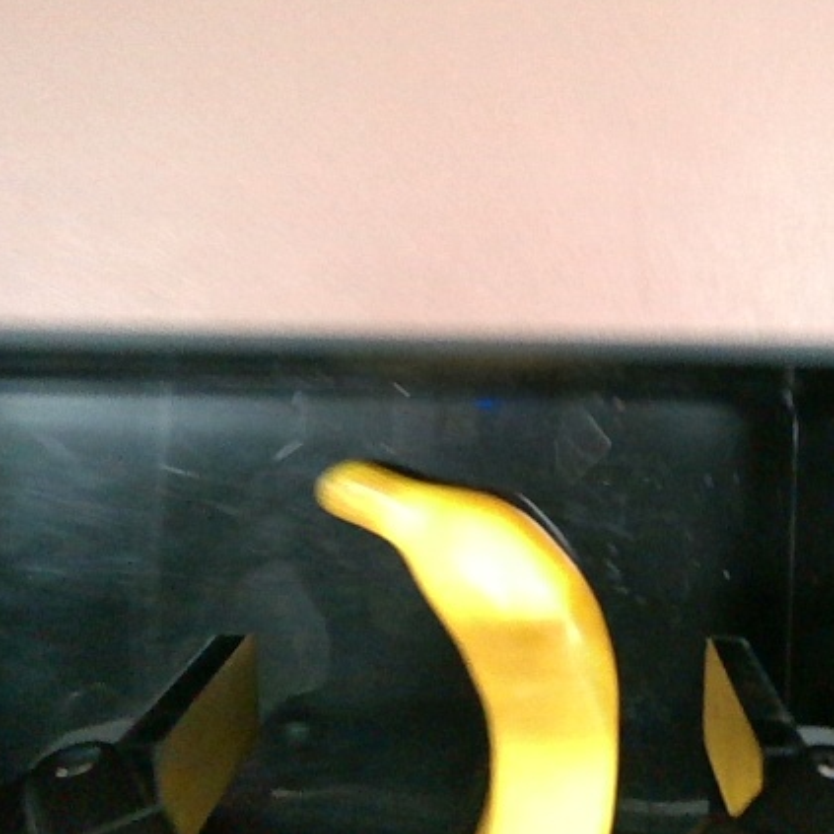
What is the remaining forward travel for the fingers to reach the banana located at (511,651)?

Something like 3.0 centimetres.

